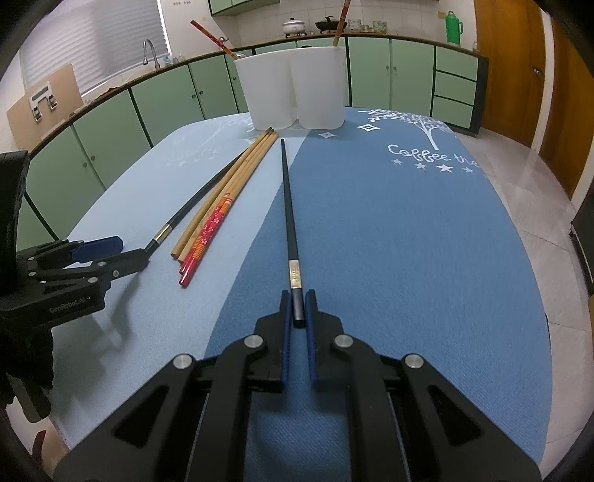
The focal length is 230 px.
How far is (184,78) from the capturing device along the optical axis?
1.166 m

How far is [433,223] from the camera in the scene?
0.505 ft

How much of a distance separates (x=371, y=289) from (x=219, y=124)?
417 mm

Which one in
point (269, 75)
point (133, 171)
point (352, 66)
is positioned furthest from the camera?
point (352, 66)

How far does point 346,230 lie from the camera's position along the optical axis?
0.161 meters

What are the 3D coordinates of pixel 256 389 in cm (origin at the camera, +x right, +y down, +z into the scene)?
(-1.3, 4.7, 6.0)

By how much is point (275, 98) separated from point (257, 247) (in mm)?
239

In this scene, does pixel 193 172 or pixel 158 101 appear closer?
pixel 193 172

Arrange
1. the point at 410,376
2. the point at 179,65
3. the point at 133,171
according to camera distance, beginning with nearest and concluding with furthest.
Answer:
the point at 410,376
the point at 133,171
the point at 179,65

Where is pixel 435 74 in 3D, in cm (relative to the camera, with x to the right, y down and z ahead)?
(110.0, -134.6, 118.8)

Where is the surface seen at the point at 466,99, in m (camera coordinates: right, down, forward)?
(1.381, -1.170, 1.189)

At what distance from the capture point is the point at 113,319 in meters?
0.130

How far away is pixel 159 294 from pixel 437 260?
19.8 centimetres

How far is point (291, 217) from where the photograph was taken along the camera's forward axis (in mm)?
172

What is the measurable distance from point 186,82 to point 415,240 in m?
1.799

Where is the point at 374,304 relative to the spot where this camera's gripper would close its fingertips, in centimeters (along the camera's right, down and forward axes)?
(4.2, -0.1, -0.9)

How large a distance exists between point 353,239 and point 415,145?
7.27 inches

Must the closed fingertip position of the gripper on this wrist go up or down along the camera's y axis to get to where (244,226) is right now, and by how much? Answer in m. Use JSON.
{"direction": "up", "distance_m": 0.049}

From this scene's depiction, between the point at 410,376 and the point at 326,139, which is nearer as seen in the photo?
the point at 410,376

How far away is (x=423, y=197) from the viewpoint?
175mm

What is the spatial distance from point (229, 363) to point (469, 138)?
2192 millimetres

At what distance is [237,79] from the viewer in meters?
1.643

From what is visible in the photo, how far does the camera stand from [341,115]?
0.282 meters

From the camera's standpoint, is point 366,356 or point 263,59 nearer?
point 366,356

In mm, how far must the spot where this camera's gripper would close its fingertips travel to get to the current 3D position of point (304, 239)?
50

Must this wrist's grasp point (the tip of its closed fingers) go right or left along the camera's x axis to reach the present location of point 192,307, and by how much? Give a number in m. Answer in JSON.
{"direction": "left", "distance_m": 0.070}

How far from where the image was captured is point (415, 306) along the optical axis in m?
0.115
